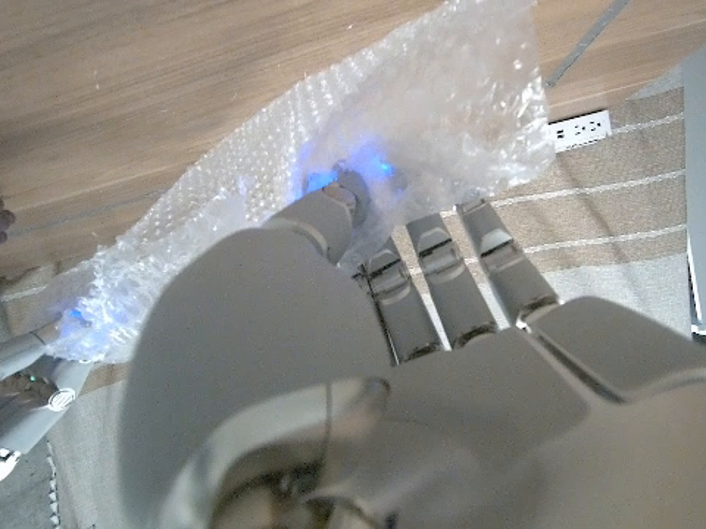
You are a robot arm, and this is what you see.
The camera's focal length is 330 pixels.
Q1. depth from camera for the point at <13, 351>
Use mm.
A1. 253 millimeters

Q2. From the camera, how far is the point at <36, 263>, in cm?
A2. 87.2 centimeters

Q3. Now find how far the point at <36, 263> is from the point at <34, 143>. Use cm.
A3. 70.6 centimeters

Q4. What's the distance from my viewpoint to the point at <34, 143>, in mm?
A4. 340 millimeters

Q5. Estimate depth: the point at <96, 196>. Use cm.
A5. 50.4 centimeters

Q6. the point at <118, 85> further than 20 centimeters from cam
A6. yes

